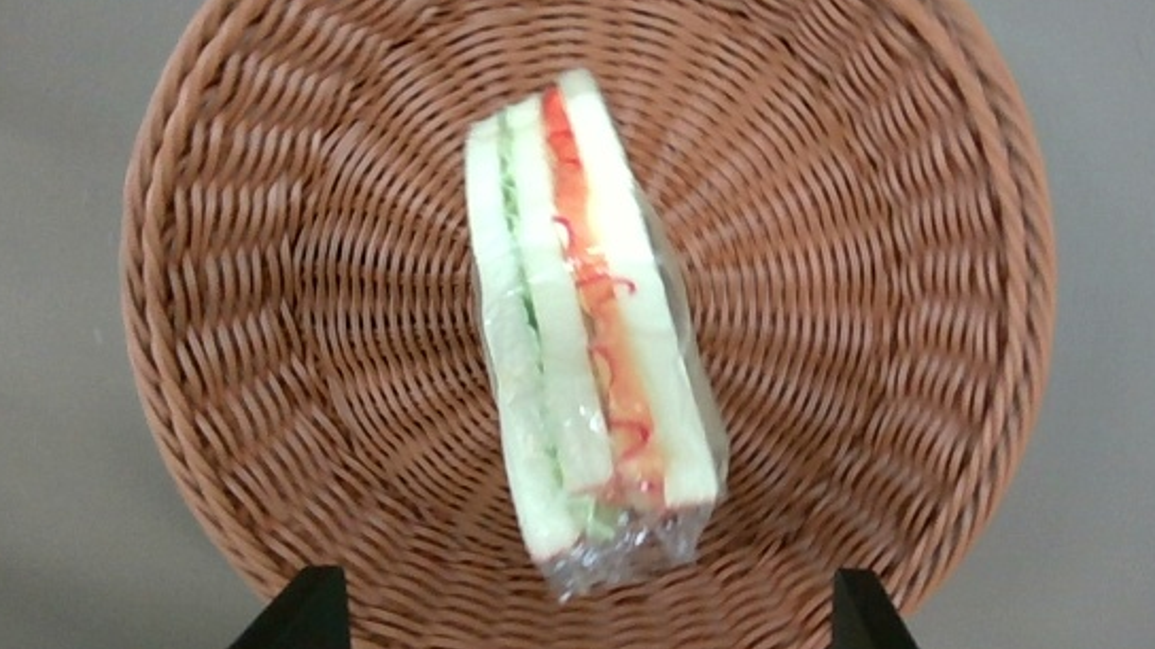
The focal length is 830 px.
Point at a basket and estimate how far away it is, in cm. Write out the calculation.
Position in the image: (865, 117)
Endpoints: (211, 535), (965, 5)
Span in pixels = √((965 − 211)² + (535 − 5)²) = 922 px
Real span ≈ 29.0 cm
Distance from the camera = focal length × real span / span in pixels = 830 × 29.0 / 922 = 26.1 cm
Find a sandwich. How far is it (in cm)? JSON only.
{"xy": [589, 351], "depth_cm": 20.7}
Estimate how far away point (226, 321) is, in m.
0.280
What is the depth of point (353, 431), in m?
0.311
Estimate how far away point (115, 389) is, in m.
0.318
